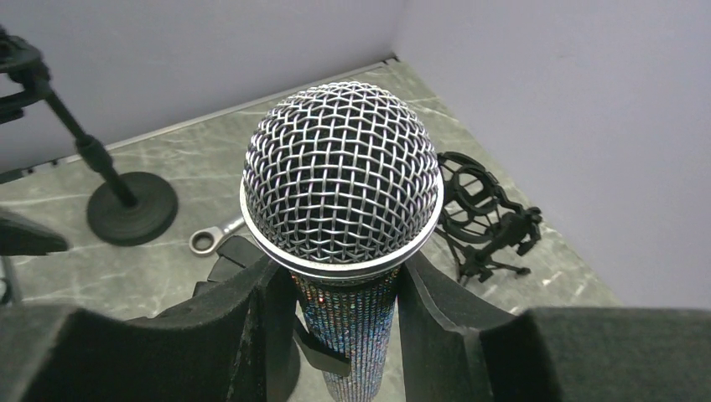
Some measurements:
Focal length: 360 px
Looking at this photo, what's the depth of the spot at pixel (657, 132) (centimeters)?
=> 44.7 cm
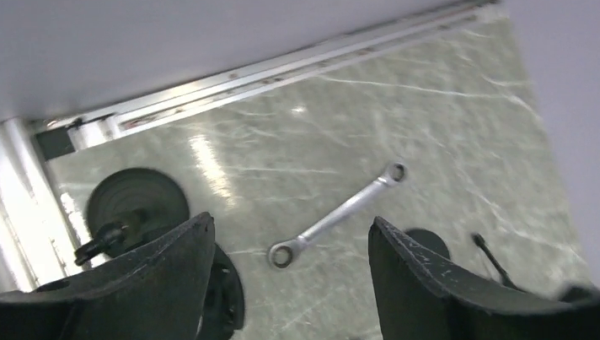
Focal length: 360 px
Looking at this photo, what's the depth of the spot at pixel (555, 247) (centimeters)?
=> 60.9 cm
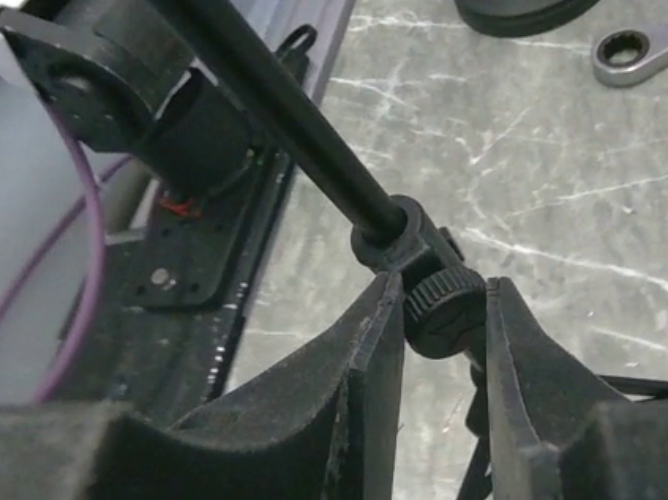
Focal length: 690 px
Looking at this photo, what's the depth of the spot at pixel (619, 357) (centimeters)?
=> 27.3 cm
